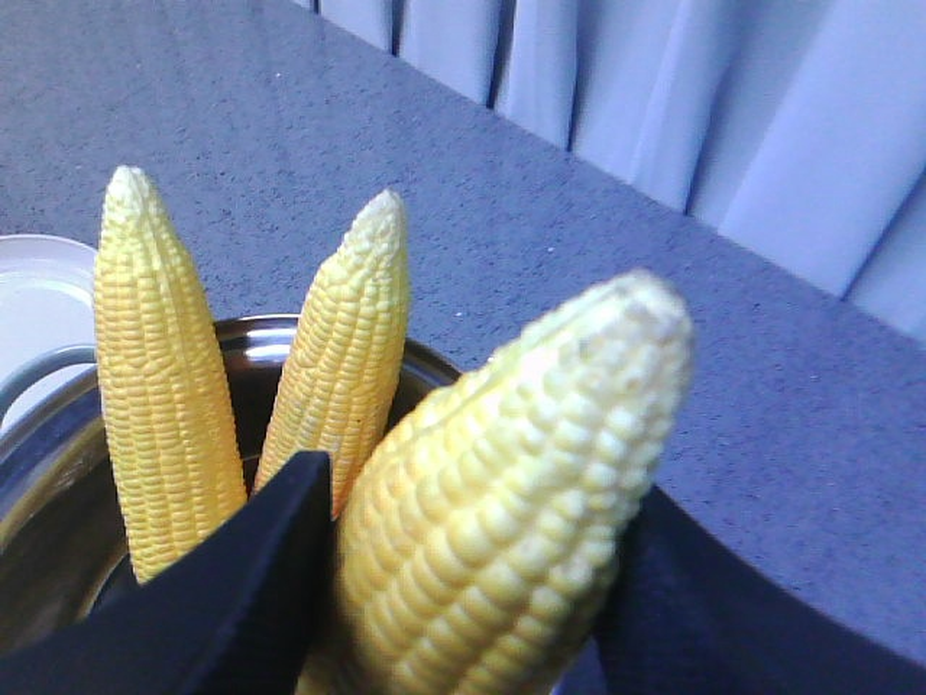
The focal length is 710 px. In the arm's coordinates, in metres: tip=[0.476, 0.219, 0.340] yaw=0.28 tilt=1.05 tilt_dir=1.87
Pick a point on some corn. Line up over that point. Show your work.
Corn: at (168, 416)
Spot straight below the gripper: (470, 505)
Offset right in the image ≈ -0.119 m
Offset up in the image ≈ 0.096 m
Image right, in the arm's axes = (cos(yaw), sin(yaw)) = (cos(0.28), sin(0.28)) = (0.961, 0.276)
Image up, in the arm's axes = (-sin(yaw), cos(yaw)) = (-0.276, 0.961)
Move = offset right × image right + offset up × image up = -0.119 × (0.961, 0.276) + 0.096 × (-0.276, 0.961) = (-0.141, 0.059) m
Target = tip + move = (0.476, 0.219) + (-0.141, 0.059) = (0.335, 0.278) m
Distance to move = √((-0.141)² + 0.059²) = 0.153 m
Lined up before the move (within 0.02 m)? 0.153 ≥ 0.02, so no
